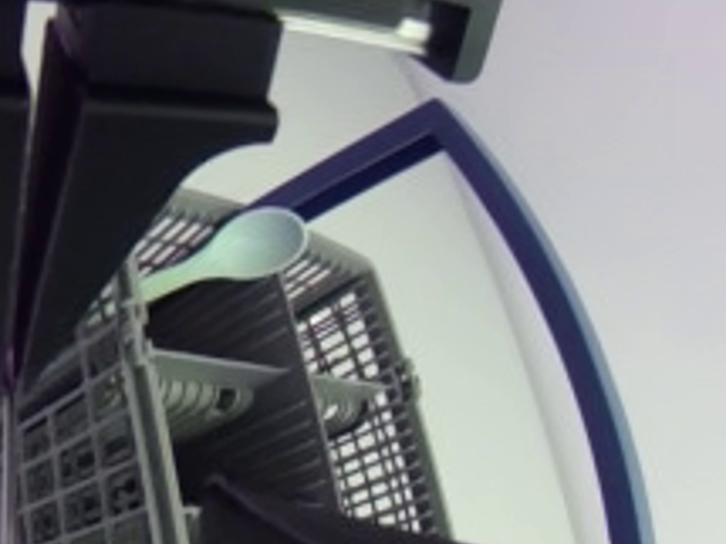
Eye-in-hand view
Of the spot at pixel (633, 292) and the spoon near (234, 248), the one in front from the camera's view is the spoon near (234, 248).
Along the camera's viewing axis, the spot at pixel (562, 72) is 875 mm out.
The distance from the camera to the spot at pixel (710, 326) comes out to 727 mm.
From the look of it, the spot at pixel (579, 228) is 834 mm from the camera.
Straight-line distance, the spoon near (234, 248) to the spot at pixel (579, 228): 626 mm.
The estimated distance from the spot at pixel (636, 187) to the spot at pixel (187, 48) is 771 mm.
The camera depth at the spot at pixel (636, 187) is 803 mm.
